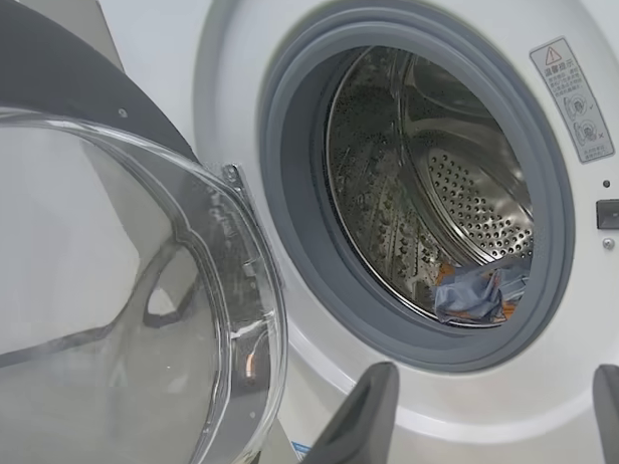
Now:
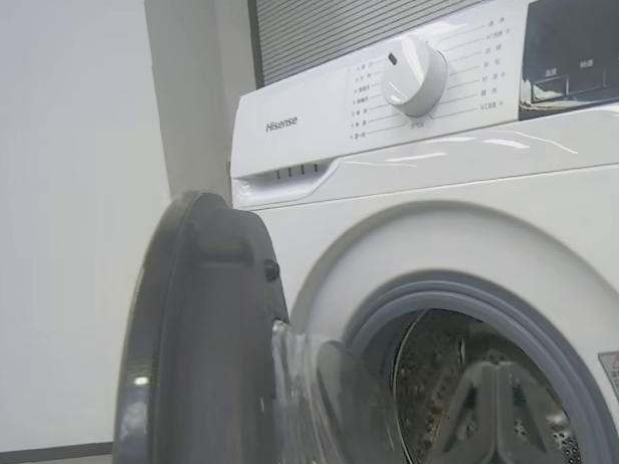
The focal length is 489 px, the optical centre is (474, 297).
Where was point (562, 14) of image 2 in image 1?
out of view
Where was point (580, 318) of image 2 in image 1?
[506, 14]
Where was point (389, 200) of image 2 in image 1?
out of view
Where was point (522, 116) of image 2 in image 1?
out of view
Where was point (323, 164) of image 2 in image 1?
out of view
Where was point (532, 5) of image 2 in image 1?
out of view
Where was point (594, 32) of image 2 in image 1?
out of view
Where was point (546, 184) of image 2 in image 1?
out of view
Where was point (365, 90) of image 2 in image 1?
out of view
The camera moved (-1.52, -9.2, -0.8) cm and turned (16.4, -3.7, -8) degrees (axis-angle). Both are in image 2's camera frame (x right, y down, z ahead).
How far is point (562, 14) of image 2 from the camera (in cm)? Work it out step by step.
Same point in image 1: out of view, so can't triangulate
Estimated depth ≈ 31.8 cm
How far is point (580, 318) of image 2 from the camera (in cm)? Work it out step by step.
Same point in image 1: (506, 14)
Lens distortion: small
Without the rotation = (506, 14) rotated by (-16.4, 3.7, 8) degrees = (559, 185)
Parallax in y = 185 − 318 = -133 px
Pixels from centre = 185 − 297 = -112 px
Depth = (focal length × move down − pixels from centre × move ahead) ÷ parallax = (489 × (-9.2) − (-112) × (-0.8)) ÷ (-133) = (-4498.8 − 89.6) ÷ (-133) = -4588.4 ÷ (-133) = 34.5 cm
